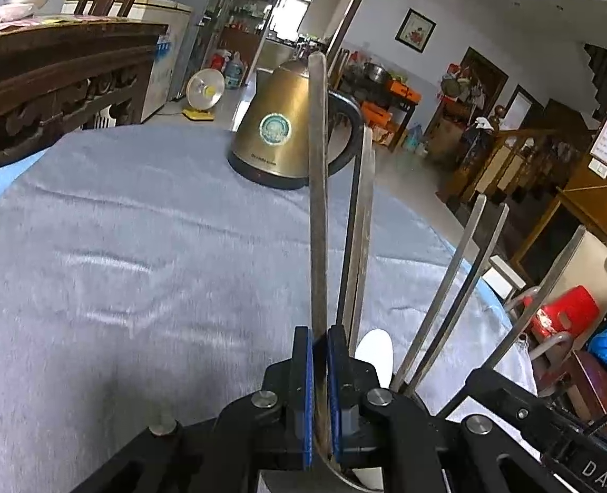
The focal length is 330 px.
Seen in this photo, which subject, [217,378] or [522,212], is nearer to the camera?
[217,378]

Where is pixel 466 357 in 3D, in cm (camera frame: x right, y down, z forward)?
(21.9, 15.0, 37.9)

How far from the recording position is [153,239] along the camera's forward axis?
0.34 meters

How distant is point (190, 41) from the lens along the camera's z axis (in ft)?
7.36

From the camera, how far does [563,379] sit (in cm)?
92.3

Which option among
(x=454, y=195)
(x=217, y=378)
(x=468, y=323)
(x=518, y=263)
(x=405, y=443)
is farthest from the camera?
(x=454, y=195)

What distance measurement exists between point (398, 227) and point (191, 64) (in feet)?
9.42

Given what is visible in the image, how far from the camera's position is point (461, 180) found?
309.9cm

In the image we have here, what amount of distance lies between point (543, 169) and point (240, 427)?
387.4 cm

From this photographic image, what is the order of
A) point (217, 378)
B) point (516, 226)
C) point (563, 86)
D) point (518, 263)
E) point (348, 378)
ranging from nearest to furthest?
point (348, 378)
point (217, 378)
point (518, 263)
point (516, 226)
point (563, 86)

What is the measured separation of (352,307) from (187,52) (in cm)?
295.6

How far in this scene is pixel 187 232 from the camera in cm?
37.5

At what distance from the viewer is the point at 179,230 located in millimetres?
371

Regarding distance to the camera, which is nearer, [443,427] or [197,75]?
[443,427]

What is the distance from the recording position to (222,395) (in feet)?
0.77

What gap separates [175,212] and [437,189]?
3.57m

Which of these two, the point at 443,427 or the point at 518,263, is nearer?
the point at 443,427

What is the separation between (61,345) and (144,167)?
324 millimetres

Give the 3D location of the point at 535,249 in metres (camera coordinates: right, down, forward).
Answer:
(1.736, 0.015, 1.975)

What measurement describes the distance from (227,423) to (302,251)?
0.37m

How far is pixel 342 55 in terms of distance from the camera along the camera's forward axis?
3.92 metres

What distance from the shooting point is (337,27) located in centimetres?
380.8

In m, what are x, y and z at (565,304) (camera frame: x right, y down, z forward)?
(1.432, 0.311, 1.322)
